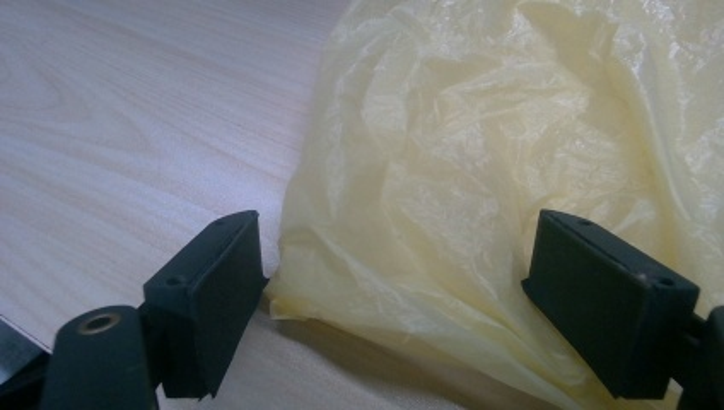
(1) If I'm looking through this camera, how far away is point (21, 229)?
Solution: about 11.6 centimetres
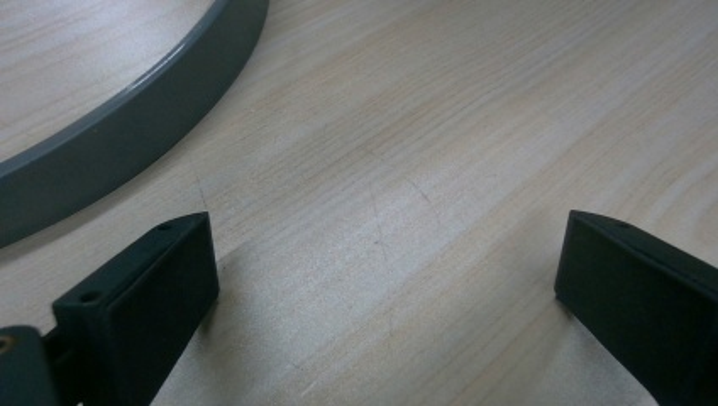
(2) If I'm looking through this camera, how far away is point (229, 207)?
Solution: about 11.0 centimetres
